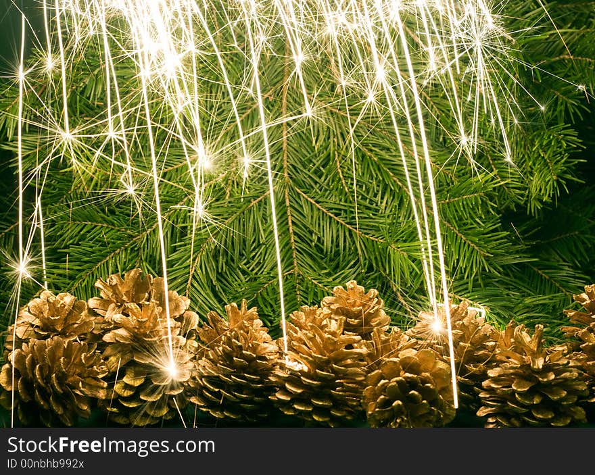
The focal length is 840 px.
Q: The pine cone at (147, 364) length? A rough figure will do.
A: 0.06 m
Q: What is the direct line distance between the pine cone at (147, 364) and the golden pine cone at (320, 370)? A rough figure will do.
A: 0.09 m
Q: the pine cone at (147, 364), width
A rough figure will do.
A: 0.04 m
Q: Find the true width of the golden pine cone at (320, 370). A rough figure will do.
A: 0.04 m
